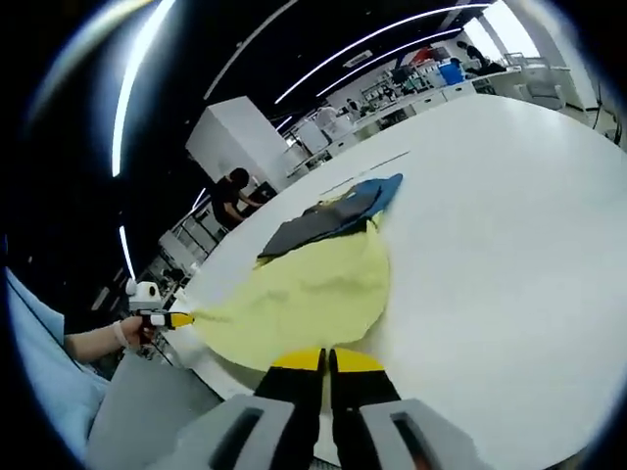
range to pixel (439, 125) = 46.9 cm
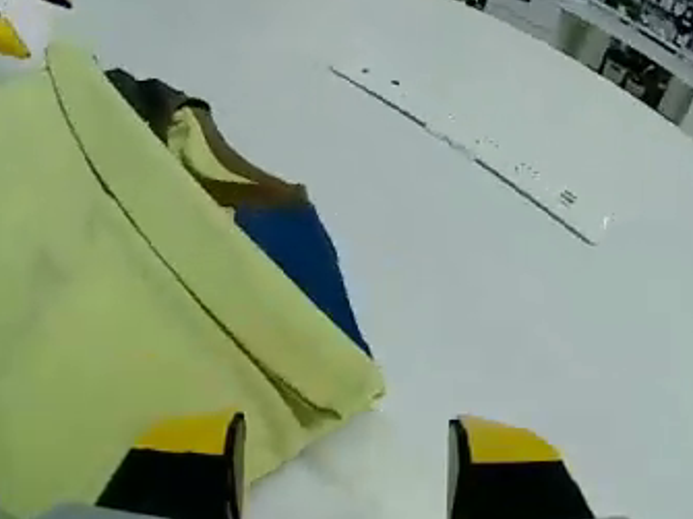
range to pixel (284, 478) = 14.8 cm
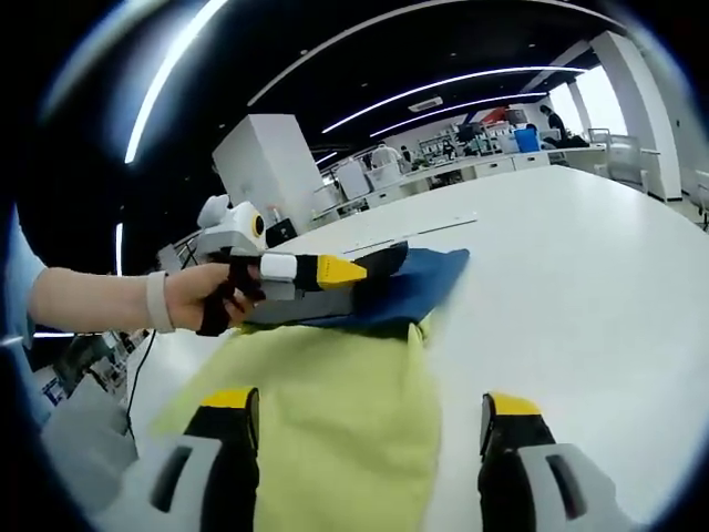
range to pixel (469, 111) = 473.6 cm
